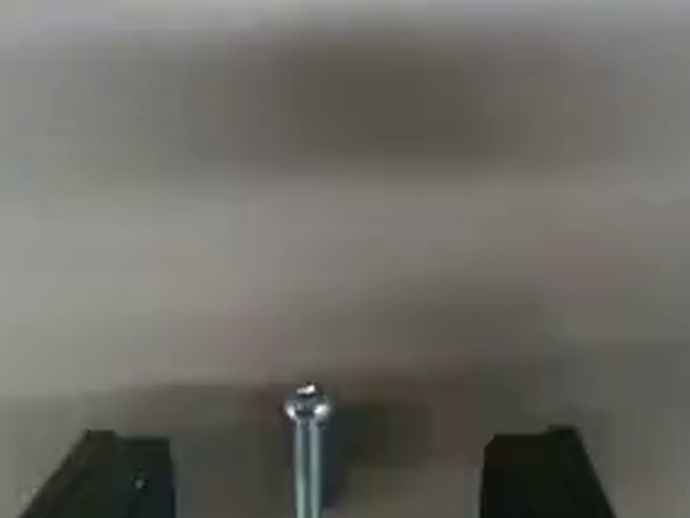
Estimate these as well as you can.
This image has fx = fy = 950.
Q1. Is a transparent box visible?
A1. nope

Q2. What's the z-distance of the screw from the camera in mm?
A2. 183 mm

